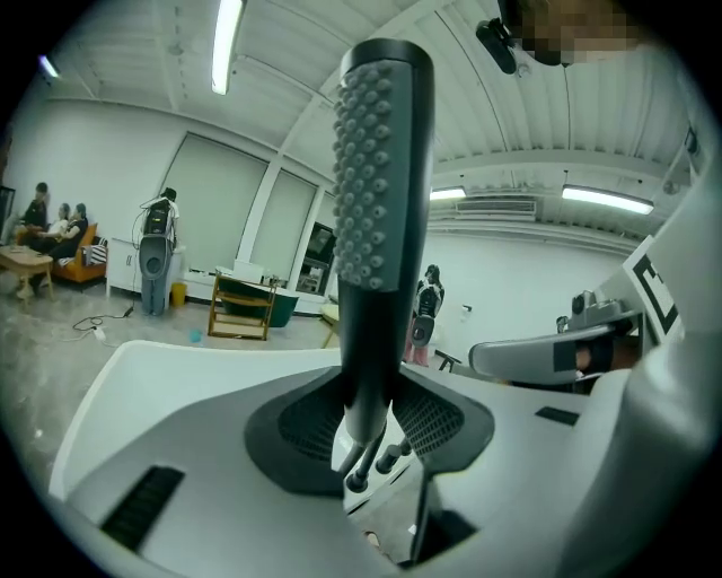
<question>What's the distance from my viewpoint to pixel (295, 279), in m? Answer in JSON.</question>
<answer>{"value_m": 3.068}</answer>
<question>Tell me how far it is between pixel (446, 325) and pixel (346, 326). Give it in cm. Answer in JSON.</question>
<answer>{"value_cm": 355.1}</answer>
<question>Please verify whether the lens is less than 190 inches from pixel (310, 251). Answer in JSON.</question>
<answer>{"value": true}</answer>
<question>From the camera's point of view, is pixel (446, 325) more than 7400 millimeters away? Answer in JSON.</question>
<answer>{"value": false}</answer>
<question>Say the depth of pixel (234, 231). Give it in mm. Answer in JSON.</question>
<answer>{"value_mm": 2281}</answer>
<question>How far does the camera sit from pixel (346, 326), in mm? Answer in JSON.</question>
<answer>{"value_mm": 72}</answer>
